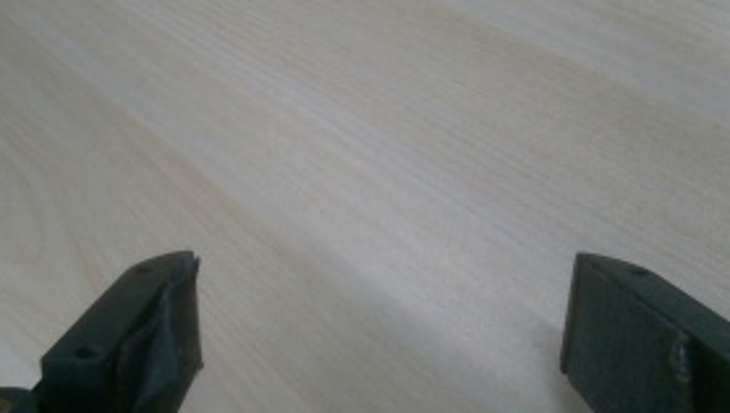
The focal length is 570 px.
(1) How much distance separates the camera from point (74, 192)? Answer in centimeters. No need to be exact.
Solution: ~16 centimeters.
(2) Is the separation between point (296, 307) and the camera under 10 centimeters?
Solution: No.
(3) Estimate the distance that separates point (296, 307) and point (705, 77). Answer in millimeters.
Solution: ~111 millimeters.
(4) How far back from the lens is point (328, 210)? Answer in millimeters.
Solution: ~144 millimeters.
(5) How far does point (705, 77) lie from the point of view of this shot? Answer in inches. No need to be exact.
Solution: ~6 inches.
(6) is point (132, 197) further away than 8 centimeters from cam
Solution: Yes.
